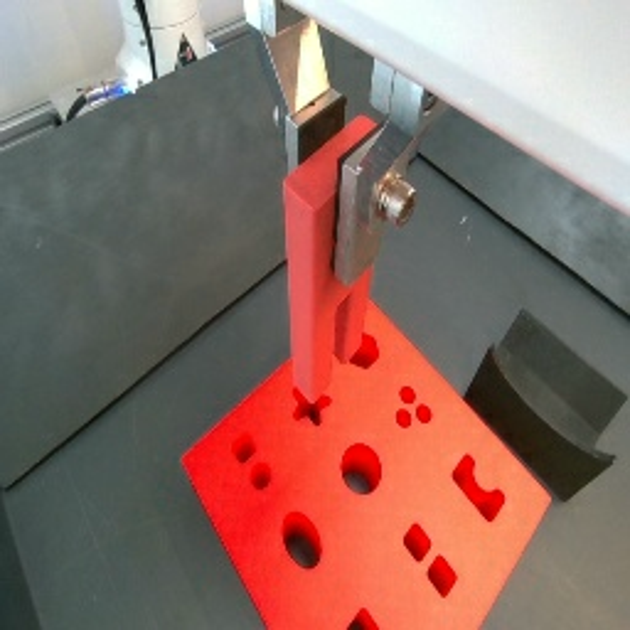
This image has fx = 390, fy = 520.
Query: Estimate the distance between the camera and the big flat red block at pixel (259, 505).
Result: 0.32 m
Query: Quick one: depth of pixel (303, 77)?
Result: 0.13 m
Query: depth of pixel (601, 225) relative to pixel (540, 559), how much more
Result: 0.14 m
Query: how much further is pixel (360, 362) than pixel (131, 510) from the cam
Result: 0.06 m
Query: What's the z-distance of pixel (444, 166) from the camera?
Result: 0.62 m
